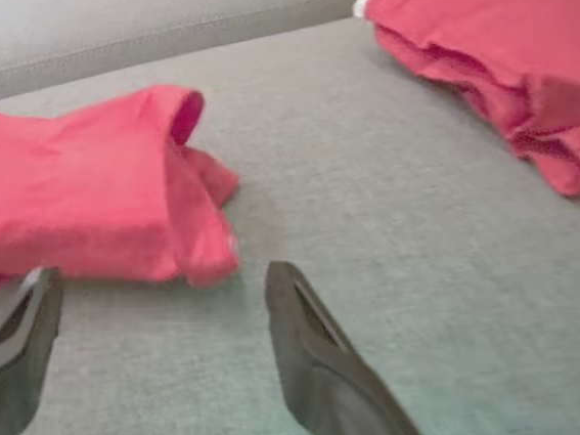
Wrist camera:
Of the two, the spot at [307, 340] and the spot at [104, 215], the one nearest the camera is the spot at [307, 340].
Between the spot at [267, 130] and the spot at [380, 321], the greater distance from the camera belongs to the spot at [267, 130].
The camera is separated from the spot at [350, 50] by 321 mm.
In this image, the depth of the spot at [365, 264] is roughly 174 mm.
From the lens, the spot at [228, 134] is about 240 mm away.
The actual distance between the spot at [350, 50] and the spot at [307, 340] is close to 267 mm.
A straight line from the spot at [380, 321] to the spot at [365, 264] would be 23 mm long.
